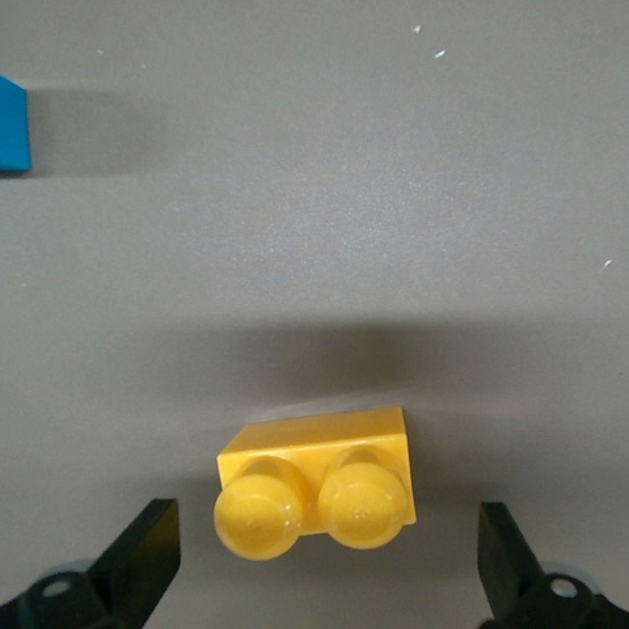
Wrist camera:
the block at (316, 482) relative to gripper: Left by 5 millimetres; up by 9 millimetres; forward by 2 millimetres
